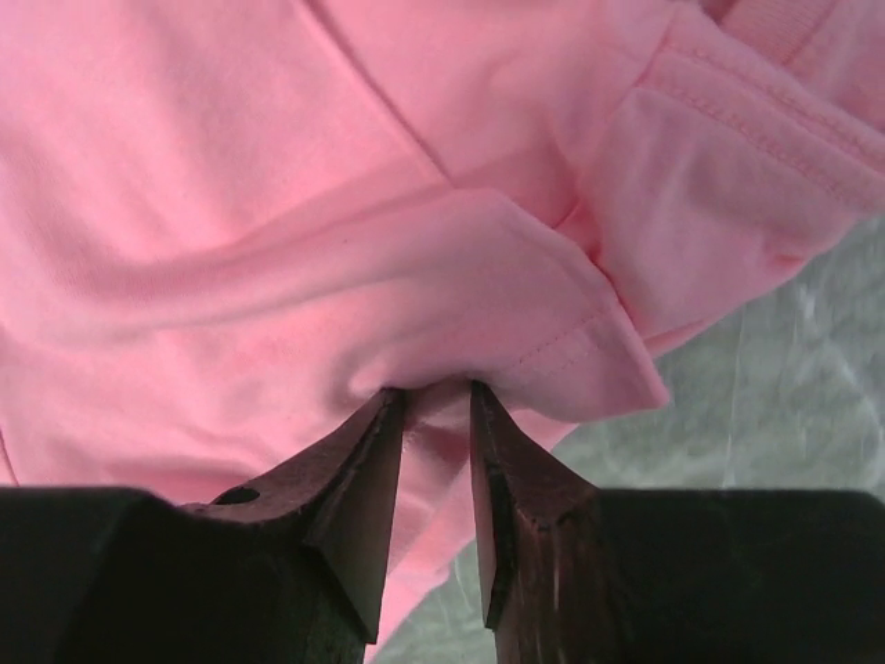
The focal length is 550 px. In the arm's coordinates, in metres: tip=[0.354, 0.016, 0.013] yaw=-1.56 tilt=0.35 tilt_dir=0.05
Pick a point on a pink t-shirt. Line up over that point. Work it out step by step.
Pink t-shirt: at (457, 262)
Going straight down, the gripper lands at: (434, 396)
Error right in the picture ≈ 0.006 m
Error up in the picture ≈ 0.041 m
Picture right, in the arm's axes = (cos(yaw), sin(yaw)) = (cos(-1.56), sin(-1.56)) = (0.011, -1.000)
Picture up, in the arm's axes = (-sin(yaw), cos(yaw)) = (1.000, 0.011)
Move = error right · picture right + error up · picture up = 0.006 · (0.011, -1.000) + 0.041 · (1.000, 0.011) = (0.041, -0.006) m
New position = tip + move = (0.354, 0.016) + (0.041, -0.006) = (0.395, 0.010) m
Distance to move = √(0.041² + (-0.006)²) = 0.041 m
Lined up already (within 0.02 m)? 0.041 ≥ 0.02, so no
